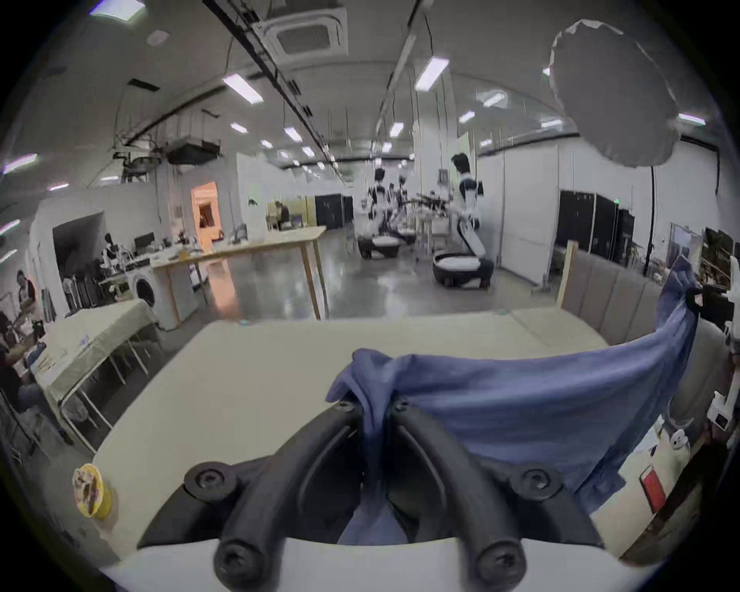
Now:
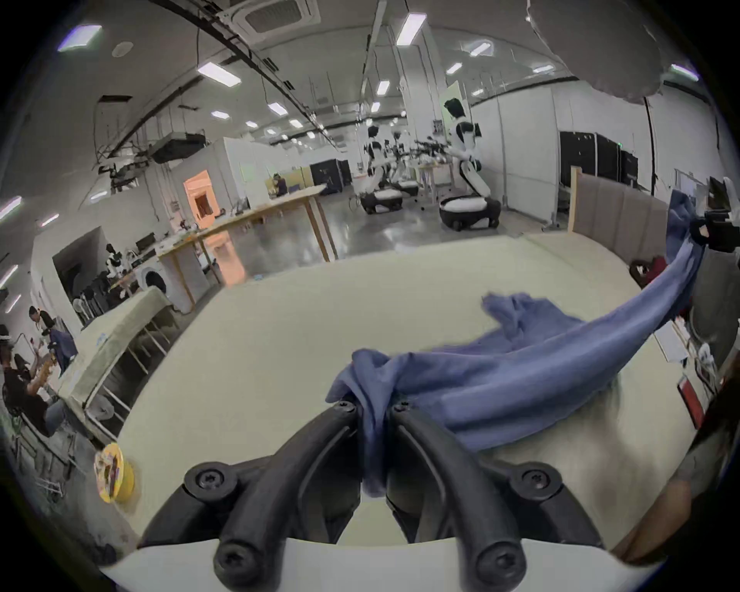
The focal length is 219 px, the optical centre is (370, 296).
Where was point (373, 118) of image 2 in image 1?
[383, 158]
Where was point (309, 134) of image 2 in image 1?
[319, 165]
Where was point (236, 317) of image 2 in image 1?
[217, 364]
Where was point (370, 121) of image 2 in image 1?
[379, 161]
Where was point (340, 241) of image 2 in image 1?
[334, 278]
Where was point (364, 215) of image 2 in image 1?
[360, 259]
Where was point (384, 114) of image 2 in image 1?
[394, 156]
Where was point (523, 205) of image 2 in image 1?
[516, 266]
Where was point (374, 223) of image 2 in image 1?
[368, 268]
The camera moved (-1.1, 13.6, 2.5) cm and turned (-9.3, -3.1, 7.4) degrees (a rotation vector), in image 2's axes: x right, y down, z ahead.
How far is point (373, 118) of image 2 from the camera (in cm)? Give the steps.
Same point in image 1: (383, 158)
Lens distortion: too large to triangulate
Depth ≈ 591.3 cm
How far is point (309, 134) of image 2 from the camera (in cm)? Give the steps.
Same point in image 1: (319, 165)
Lens distortion: too large to triangulate
Depth ≈ 607.7 cm
